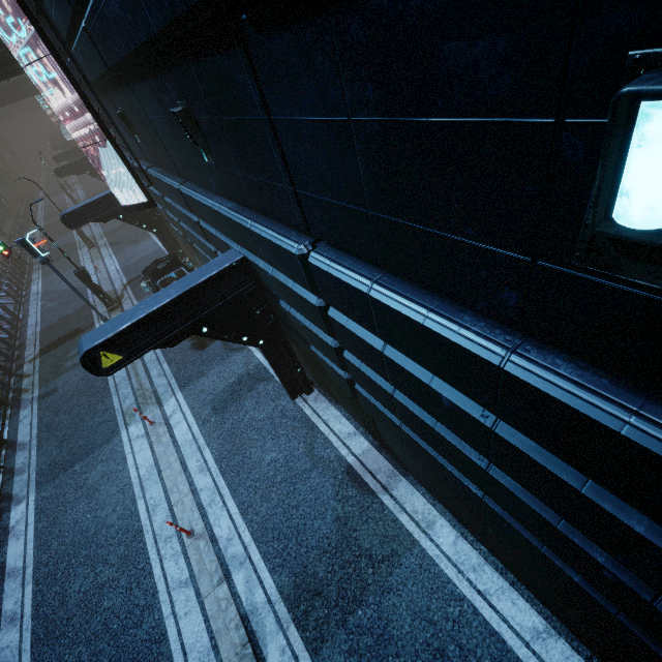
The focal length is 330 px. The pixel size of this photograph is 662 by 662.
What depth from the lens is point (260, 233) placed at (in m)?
5.23

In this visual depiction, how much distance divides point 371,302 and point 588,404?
6.63ft

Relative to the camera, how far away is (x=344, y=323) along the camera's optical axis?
4625mm

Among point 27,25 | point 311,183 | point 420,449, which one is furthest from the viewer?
point 27,25

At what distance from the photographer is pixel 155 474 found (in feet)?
31.7

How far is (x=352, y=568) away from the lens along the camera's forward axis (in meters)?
6.76

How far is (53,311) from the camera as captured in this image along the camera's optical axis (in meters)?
19.4

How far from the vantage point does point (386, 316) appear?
3.44m

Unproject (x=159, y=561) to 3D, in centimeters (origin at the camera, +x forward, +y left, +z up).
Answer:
(787, 407, -547)

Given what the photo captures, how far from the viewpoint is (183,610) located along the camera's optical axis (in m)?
7.02

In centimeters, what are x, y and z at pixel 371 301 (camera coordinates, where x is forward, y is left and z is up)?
(351, -43, 31)

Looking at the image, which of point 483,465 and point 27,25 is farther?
point 27,25

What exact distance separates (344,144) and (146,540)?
9.99m

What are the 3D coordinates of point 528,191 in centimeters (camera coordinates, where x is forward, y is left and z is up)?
(176, -105, 74)

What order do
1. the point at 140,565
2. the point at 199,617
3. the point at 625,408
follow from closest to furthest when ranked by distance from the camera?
the point at 625,408
the point at 199,617
the point at 140,565

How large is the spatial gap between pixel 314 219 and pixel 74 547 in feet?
35.1

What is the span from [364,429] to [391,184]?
735 centimetres

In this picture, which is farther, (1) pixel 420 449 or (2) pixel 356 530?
(2) pixel 356 530

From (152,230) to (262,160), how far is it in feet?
49.6

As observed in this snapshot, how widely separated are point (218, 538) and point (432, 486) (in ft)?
17.1

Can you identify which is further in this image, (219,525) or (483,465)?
(219,525)

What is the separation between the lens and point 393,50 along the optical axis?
6.21 feet

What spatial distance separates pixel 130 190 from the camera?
49.8 ft
